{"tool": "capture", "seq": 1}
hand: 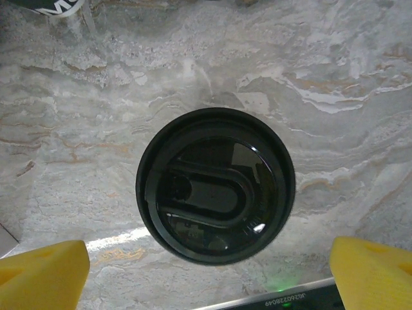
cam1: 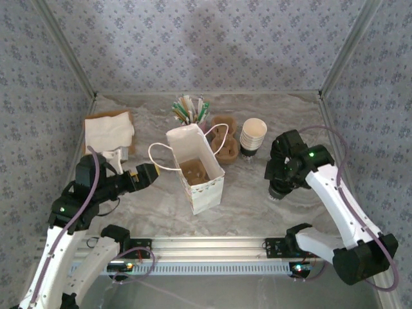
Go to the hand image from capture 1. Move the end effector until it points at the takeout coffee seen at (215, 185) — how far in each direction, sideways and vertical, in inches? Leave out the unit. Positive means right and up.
(0.1, 0.2)
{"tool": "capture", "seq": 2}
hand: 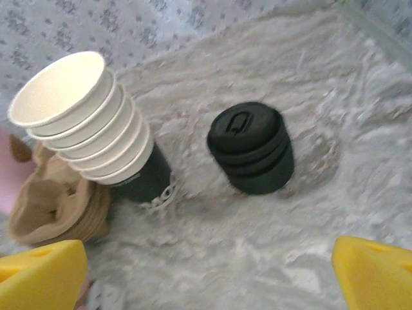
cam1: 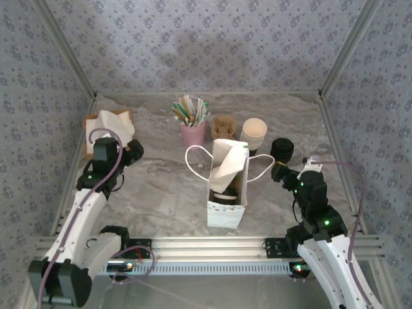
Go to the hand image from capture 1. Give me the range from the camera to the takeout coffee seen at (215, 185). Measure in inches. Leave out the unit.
4.9
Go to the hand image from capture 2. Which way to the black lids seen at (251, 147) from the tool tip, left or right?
right
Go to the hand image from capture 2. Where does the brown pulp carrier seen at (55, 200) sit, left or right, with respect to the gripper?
left
